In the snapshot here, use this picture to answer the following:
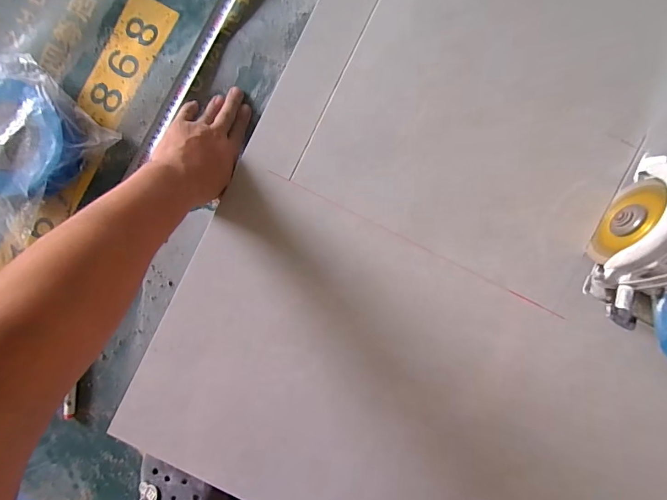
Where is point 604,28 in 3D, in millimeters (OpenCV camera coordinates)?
(295, -244, 428)

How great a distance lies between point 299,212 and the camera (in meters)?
0.417

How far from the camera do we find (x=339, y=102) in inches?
16.41

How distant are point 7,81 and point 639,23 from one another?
0.727 meters

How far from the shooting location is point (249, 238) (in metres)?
0.414

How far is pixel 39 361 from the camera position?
0.182m

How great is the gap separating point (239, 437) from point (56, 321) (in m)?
0.298

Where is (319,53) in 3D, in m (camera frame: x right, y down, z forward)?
(-0.018, -0.221, 0.410)

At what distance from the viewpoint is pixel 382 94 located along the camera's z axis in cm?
41.4

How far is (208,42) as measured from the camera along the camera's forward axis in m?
0.456

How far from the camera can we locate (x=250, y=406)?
42.0 centimetres

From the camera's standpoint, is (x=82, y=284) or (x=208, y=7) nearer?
(x=82, y=284)

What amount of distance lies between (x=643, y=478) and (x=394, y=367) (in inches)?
12.96

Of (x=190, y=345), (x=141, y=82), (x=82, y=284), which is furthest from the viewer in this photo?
(x=141, y=82)

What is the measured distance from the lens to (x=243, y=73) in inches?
18.32

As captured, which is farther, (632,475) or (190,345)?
(632,475)

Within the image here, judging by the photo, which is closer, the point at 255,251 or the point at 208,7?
the point at 255,251

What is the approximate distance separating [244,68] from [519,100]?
33.1cm

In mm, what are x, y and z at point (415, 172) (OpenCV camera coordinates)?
(91, -89, 426)

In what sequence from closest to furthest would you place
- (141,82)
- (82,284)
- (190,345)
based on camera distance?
(82,284) < (190,345) < (141,82)

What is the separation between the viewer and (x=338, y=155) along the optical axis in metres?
0.421

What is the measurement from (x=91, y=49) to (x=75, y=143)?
0.140 m

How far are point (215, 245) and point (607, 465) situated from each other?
1.756 ft
